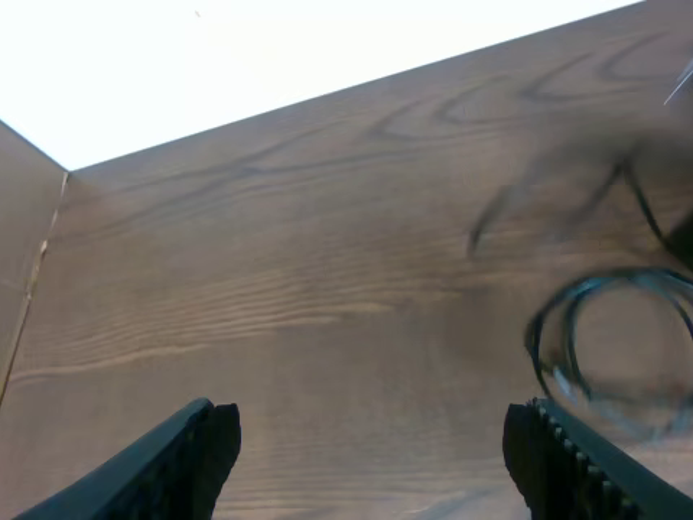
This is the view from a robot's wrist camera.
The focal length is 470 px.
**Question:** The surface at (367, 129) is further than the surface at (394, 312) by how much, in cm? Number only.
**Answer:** 13.4

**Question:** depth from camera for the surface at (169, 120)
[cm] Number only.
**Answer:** 72.0

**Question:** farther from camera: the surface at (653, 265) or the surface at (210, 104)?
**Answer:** surface at (210, 104)

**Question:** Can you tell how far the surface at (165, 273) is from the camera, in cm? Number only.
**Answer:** 62.8

